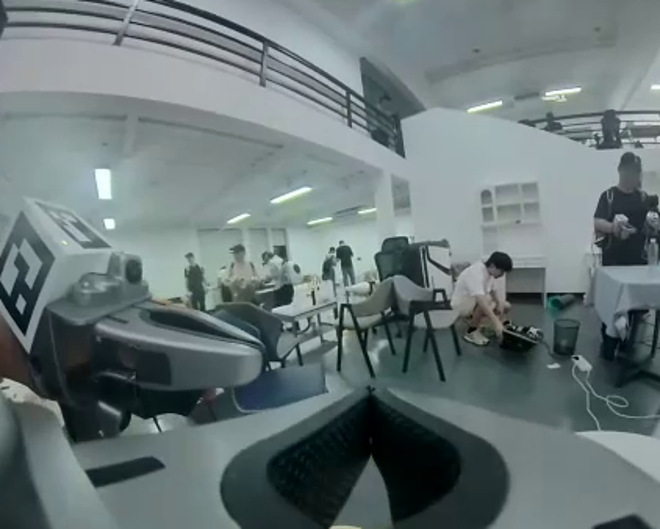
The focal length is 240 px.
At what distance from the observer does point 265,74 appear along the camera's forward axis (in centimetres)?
242.6

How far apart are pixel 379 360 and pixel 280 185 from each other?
3947 millimetres

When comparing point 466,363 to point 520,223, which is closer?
point 466,363

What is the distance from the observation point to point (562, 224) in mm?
2668

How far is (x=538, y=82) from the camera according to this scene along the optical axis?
449.1cm

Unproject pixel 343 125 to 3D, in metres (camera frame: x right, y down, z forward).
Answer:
(0.140, -1.971, 3.106)

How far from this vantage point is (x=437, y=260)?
10.204 ft

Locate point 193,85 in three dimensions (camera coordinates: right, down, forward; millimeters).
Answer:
(-1259, -1557, 1713)

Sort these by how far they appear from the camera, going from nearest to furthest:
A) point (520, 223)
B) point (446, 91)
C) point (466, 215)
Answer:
point (520, 223) < point (466, 215) < point (446, 91)

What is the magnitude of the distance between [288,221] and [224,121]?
4.44 meters

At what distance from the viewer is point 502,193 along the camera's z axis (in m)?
3.23

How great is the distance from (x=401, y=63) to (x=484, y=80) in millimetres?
2900

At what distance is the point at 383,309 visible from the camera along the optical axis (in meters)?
1.91

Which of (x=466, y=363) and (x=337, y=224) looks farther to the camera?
(x=337, y=224)

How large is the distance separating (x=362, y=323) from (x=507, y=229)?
3.14 m

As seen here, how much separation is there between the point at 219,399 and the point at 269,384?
987 millimetres

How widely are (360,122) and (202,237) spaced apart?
4.84m

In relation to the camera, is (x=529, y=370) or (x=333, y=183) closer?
(x=529, y=370)

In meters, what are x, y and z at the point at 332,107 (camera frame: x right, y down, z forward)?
(-0.031, -2.486, 3.382)

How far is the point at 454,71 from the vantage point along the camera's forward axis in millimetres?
5065

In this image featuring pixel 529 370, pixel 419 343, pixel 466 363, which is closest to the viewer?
pixel 529 370

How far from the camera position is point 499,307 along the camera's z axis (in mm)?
2232

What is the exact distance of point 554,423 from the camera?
2.703ft
